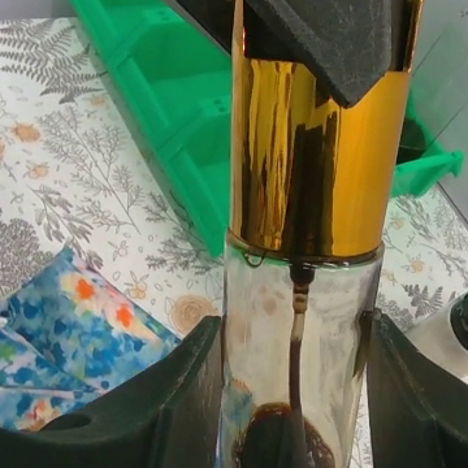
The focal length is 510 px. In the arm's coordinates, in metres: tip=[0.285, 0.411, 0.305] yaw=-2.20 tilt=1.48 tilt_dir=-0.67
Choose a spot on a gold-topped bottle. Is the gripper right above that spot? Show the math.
Gold-topped bottle: at (308, 152)
Where the gripper would land: (297, 327)
Error right in the picture: about -0.019 m (measured in the arm's xy plane; from this camera angle, the point appears right of the landing spot)
Error up in the picture: about 0.014 m
Picture right, in the arm's axes = (cos(yaw), sin(yaw)) = (cos(-2.20), sin(-2.20)) = (-0.589, -0.808)
Picture up, in the arm's axes = (-sin(yaw), cos(yaw)) = (0.808, -0.589)
Move = error right * picture right + error up * picture up = -0.019 * (-0.589, -0.808) + 0.014 * (0.808, -0.589) = (0.023, 0.007) m
New position = tip + move = (0.285, 0.411) + (0.023, 0.007) = (0.308, 0.418) m
Length of the move = sqrt(0.023^2 + 0.007^2) = 0.024 m
Lined up (within 0.02 m)? 0.024 >= 0.02, so no
